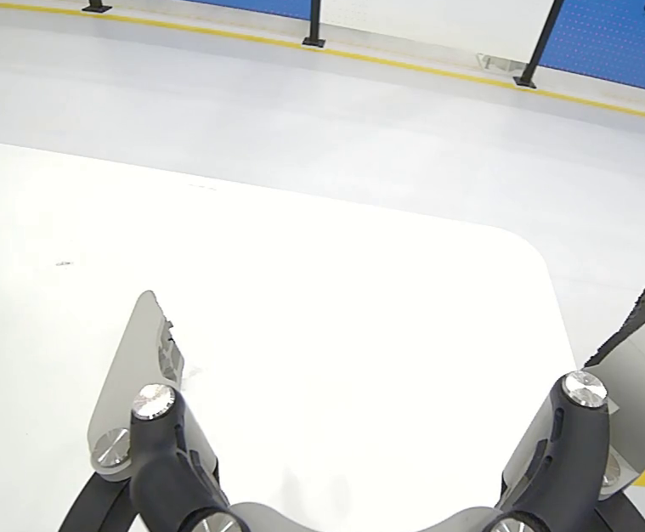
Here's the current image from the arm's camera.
Tell me the distance between the camera and pixel 185,2.
2.47 m
Is pixel 464,285 less than 0.57 m out from the lens?
yes
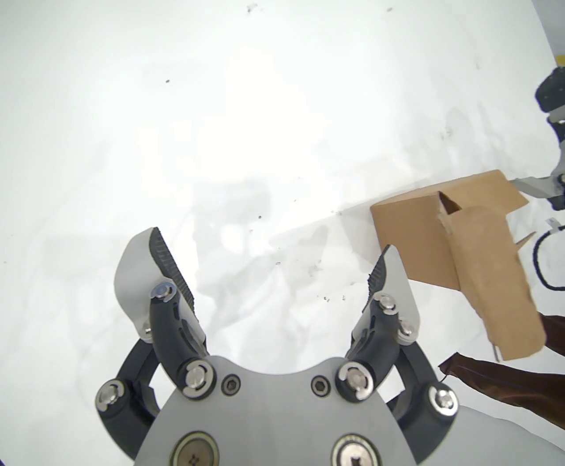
Tell me the distance between the camera and pixel 310,221.
0.21 m
Is pixel 188,279 less than 0.08 m out from the lens?
no
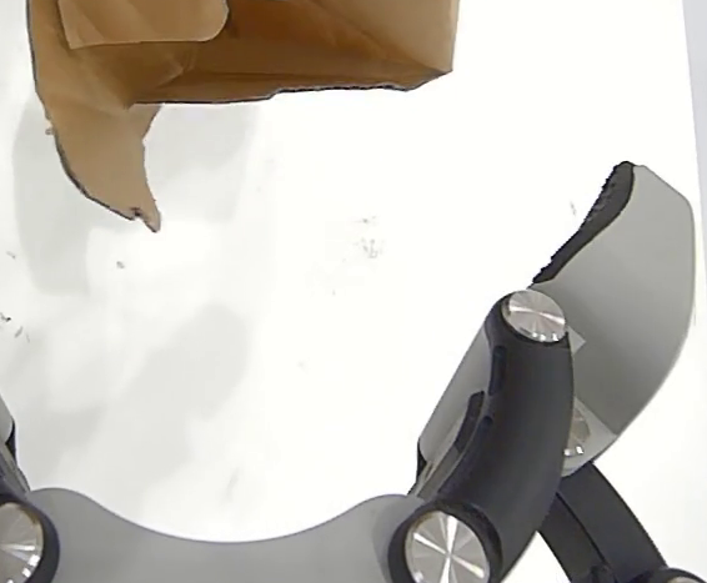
Tell me the distance between the camera and pixel 464,326.
0.39 m
Is pixel 387,341 less than 0.7 m out from the lens?
yes
